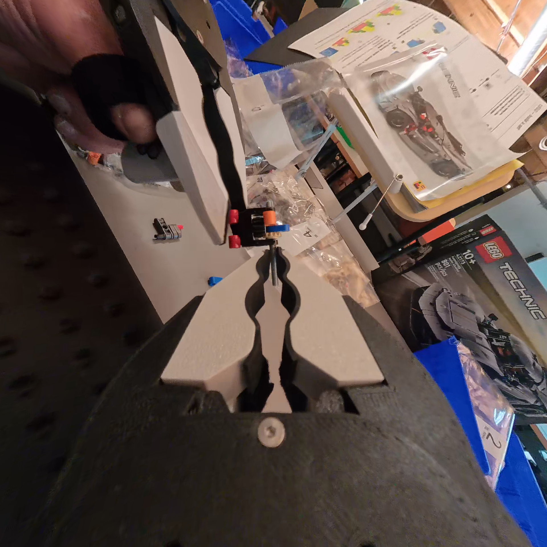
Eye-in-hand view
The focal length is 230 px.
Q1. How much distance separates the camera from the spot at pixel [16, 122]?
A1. About 160 millimeters.

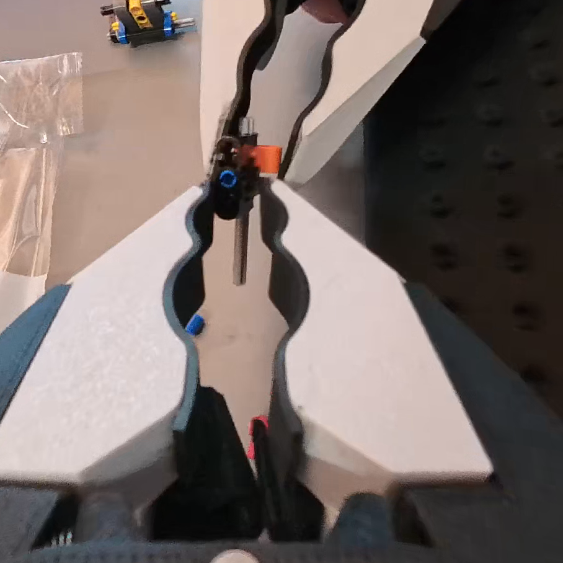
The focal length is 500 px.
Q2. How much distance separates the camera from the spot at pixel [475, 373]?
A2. About 81 millimeters.

